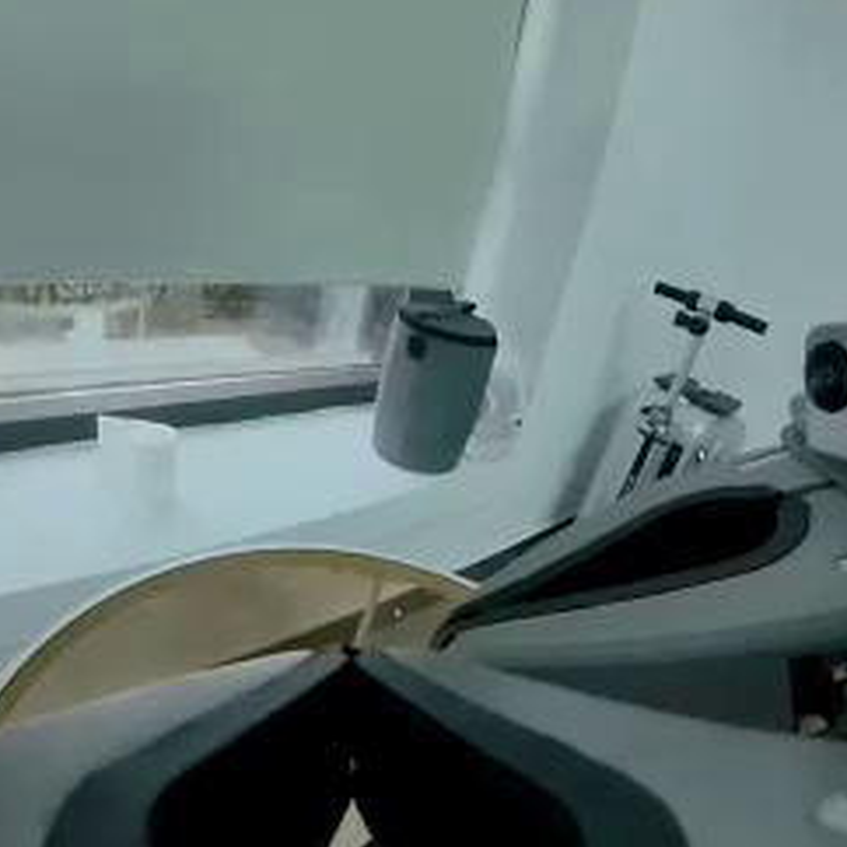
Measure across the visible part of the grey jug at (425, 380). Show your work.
Real size ≈ 19.5 cm
Edges: (382, 370), (484, 396)
Size in pixels = √((484 - 382)² + (396 - 370)²) = 105 px
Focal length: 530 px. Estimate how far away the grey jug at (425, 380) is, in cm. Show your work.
Distance = focal length · real size / size in pixels = 530 · 19.5 / 105 = 98.4 cm
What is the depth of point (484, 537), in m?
1.22
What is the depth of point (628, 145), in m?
0.89
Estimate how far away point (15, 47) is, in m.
0.49
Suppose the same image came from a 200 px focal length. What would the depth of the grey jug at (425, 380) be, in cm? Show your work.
Distance = focal length · real size / size in pixels = 200 · 19.5 / 105 = 37.1 cm
